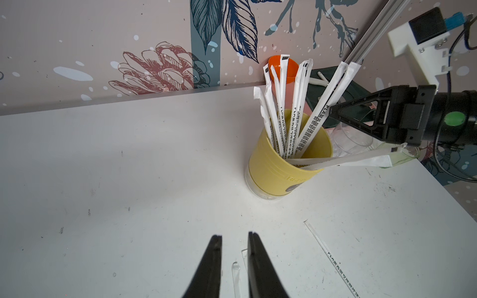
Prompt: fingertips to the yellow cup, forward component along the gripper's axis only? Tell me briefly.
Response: Looks like 16.7 cm.

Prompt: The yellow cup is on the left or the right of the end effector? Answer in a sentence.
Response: That's right.

